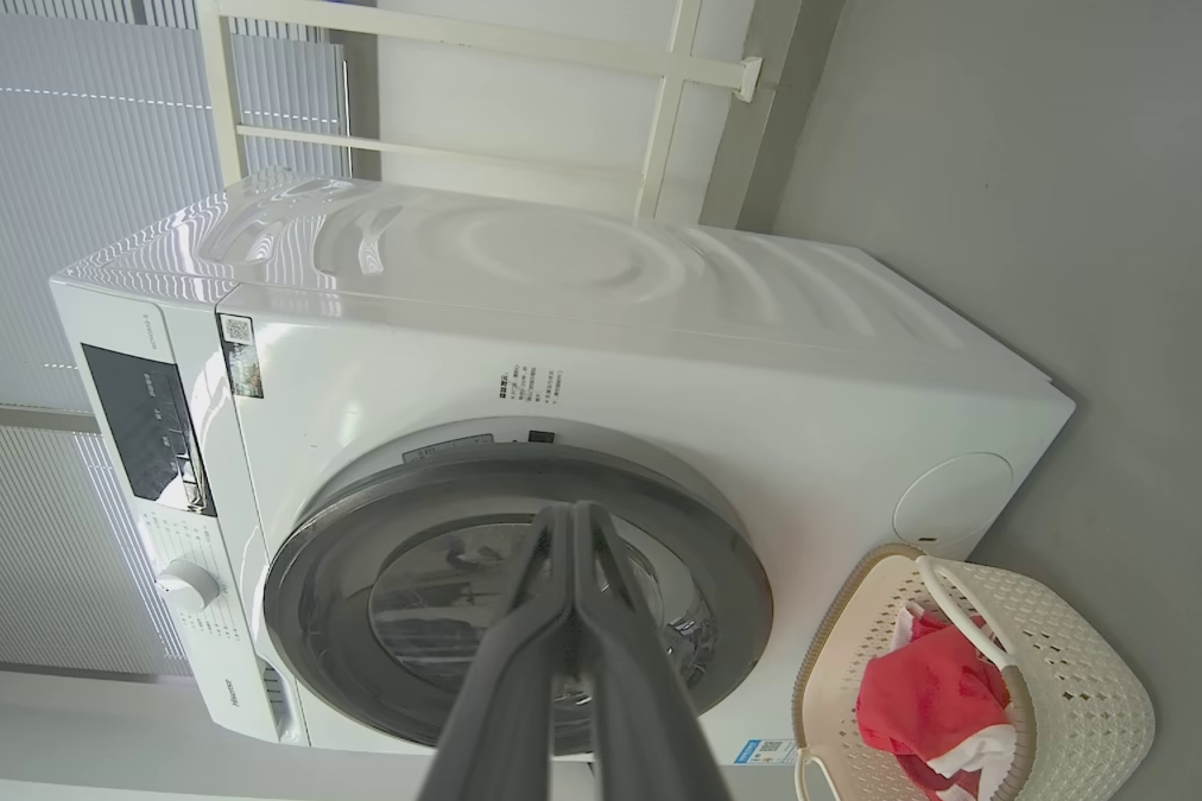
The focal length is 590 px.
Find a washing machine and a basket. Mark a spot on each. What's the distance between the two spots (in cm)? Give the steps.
Washing machine: at (393, 363), depth ≈ 42.1 cm
Basket: at (1080, 713), depth ≈ 33.9 cm
Difference in the image plane ≈ 48.6 cm
Depth difference = 42.1 − 33.9 = 8.2 cm
Total distance = √(difference in the image plane² + depth difference²) = √(48.6² + 8.2²) = 49.3 cm
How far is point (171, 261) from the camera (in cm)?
45.7
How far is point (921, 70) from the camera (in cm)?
69.3
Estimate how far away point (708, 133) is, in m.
1.086
